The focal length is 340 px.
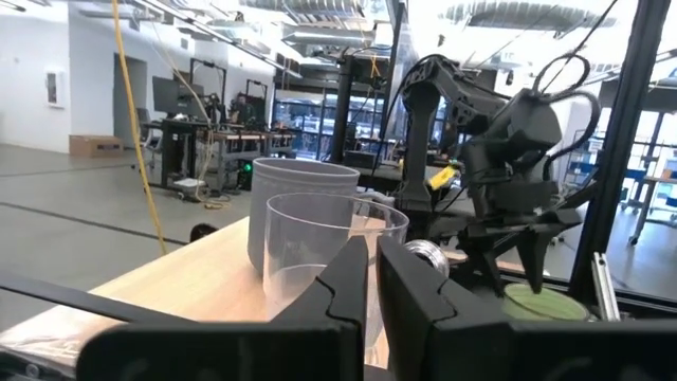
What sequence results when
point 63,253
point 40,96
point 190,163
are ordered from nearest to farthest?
point 63,253, point 190,163, point 40,96

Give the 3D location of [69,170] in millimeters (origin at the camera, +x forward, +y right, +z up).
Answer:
(4679, -3755, 314)

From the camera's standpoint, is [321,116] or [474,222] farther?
[321,116]

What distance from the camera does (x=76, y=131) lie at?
17.461ft

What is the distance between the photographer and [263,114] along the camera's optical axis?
5.358 meters

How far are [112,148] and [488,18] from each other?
599.5 cm

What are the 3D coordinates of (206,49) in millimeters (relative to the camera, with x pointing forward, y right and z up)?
(5476, -2162, 2323)

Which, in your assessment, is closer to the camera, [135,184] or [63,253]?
[63,253]

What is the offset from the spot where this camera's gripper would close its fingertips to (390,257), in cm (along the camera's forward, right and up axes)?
(-2.2, 0.3, 0.3)

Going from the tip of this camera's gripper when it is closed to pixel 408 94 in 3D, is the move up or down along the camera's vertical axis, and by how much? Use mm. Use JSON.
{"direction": "up", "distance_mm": 220}

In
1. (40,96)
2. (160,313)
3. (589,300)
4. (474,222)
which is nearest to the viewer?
(160,313)

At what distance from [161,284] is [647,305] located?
2.765ft

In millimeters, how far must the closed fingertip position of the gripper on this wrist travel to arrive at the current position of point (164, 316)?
103

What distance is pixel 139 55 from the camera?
207.92 inches

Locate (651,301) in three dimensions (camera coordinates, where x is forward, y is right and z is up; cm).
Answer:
(67.1, 61.3, -21.2)

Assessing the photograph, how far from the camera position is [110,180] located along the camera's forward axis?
4531mm

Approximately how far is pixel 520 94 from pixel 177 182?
14.576ft

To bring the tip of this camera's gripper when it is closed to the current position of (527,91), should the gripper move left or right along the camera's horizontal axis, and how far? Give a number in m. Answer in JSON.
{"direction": "right", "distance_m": 0.202}

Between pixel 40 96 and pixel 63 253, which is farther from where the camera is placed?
pixel 40 96

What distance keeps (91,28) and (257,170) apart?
6.997 m

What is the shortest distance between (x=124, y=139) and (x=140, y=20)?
1.963 meters

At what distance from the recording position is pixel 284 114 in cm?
543.6

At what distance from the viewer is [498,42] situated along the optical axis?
186.55 inches

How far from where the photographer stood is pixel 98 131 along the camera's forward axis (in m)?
5.597

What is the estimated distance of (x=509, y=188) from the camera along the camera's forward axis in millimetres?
408

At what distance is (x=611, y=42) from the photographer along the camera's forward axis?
4.007 meters

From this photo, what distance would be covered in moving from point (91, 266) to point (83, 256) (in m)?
0.197
